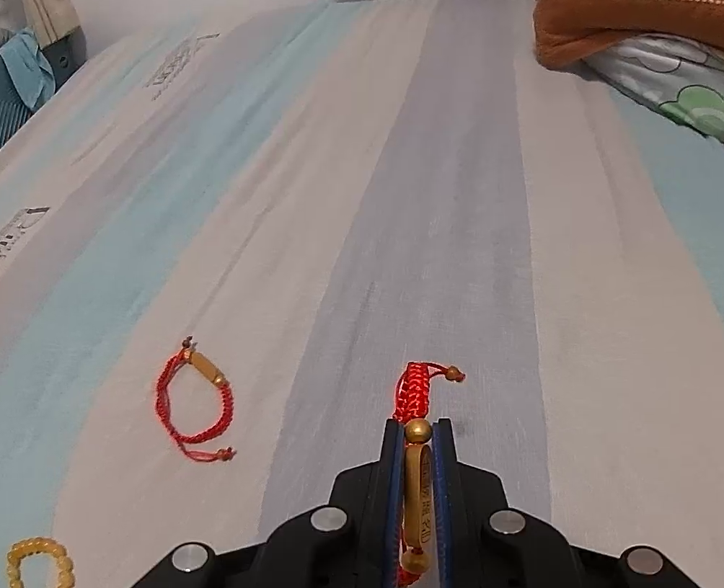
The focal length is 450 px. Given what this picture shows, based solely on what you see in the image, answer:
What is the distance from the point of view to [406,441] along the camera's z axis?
11.2 centimetres

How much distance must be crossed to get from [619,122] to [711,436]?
0.434 meters

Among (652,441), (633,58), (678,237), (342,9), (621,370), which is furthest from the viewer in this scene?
(342,9)

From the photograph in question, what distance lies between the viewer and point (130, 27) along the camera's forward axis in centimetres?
98.8

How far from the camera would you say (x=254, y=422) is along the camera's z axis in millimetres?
250

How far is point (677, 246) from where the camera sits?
12.10 inches

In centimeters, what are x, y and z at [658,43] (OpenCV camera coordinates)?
(38.3, -35.4, 43.2)

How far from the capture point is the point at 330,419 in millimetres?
245

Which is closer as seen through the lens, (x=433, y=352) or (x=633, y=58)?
(x=433, y=352)

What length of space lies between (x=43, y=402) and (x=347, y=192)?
32.4cm

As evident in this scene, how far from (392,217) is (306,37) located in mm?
606

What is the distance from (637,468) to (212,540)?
23.5 centimetres

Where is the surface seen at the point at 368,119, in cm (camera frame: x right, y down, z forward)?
(0.4, -21.1, 50.7)

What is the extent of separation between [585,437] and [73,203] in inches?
24.95

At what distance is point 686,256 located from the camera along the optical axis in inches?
11.72

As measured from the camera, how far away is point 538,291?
0.956 feet

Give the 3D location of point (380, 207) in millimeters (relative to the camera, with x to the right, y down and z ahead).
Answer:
(15, -75, 382)

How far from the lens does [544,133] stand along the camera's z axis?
451 mm

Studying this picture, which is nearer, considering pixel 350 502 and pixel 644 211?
pixel 350 502

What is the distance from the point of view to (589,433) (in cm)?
21.3

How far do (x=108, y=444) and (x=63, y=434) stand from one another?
5.1cm

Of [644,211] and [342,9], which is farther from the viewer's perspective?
[342,9]

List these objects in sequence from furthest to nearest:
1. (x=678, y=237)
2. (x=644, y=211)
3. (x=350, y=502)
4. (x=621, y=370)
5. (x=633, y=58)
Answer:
(x=633, y=58), (x=644, y=211), (x=678, y=237), (x=621, y=370), (x=350, y=502)
